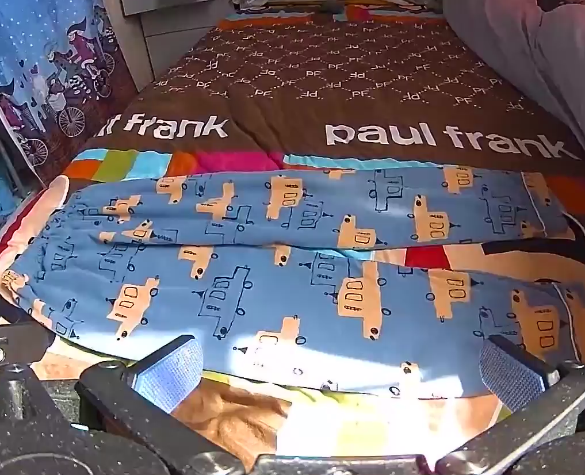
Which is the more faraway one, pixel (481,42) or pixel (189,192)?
pixel (481,42)

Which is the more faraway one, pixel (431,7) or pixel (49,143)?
pixel (431,7)

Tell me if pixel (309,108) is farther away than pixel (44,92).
No

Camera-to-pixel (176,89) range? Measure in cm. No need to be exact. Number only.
85

